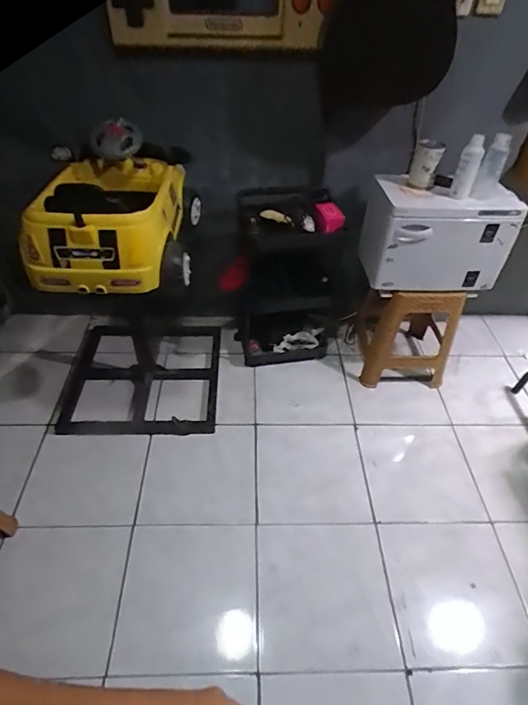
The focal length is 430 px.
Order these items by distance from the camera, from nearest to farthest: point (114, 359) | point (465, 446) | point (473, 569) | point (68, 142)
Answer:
point (473, 569) → point (68, 142) → point (465, 446) → point (114, 359)

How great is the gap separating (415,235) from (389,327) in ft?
1.244

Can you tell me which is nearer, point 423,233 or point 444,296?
point 423,233

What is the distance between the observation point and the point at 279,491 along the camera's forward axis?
1.483 meters

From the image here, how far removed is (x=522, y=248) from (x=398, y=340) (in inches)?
27.68

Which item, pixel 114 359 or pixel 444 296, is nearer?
pixel 444 296

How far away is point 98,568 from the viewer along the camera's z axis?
130.8 centimetres

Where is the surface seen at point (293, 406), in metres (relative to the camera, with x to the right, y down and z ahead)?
(0.120, 0.223, 1.762)

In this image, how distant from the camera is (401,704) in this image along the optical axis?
43.21 inches

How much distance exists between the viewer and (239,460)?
1.573 m

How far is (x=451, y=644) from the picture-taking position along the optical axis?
3.990 feet

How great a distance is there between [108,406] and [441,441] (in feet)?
4.331

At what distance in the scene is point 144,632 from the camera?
3.910 ft

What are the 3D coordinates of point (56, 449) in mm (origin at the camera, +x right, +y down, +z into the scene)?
(-770, 361, 1592)

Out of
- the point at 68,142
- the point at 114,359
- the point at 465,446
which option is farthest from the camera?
the point at 114,359

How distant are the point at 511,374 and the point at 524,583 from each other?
922mm

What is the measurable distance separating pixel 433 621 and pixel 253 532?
22.93 inches

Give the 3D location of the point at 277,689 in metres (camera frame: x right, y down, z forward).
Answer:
(0.035, 0.873, 1.111)

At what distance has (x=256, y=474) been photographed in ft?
5.016

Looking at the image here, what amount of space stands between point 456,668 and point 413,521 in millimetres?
401

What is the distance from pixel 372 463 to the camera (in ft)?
5.203

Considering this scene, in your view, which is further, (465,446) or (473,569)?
(465,446)

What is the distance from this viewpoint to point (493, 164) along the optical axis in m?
1.412
